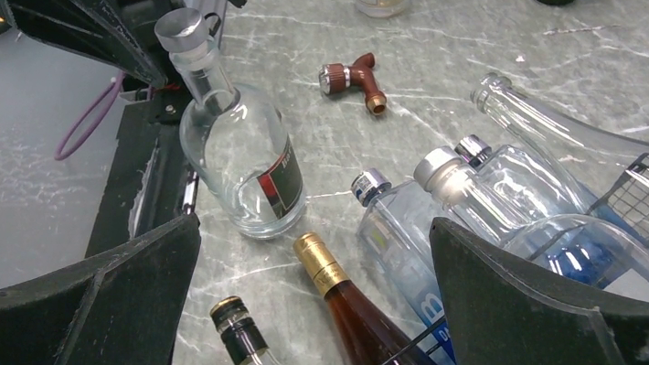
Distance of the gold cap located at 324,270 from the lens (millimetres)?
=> The z-distance from the camera to the gold cap located at 324,270 is 354 mm.
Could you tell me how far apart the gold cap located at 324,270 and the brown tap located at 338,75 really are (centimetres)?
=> The real-world distance between the gold cap located at 324,270 and the brown tap located at 338,75 is approximately 27 cm.
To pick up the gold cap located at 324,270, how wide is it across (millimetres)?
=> From the image, the width of the gold cap located at 324,270 is estimated at 27 mm.
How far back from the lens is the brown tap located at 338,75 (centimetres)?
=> Looking through the camera, the brown tap located at 338,75 is about 52 cm away.
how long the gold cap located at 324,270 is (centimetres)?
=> The estimate for the length of the gold cap located at 324,270 is 6 cm.
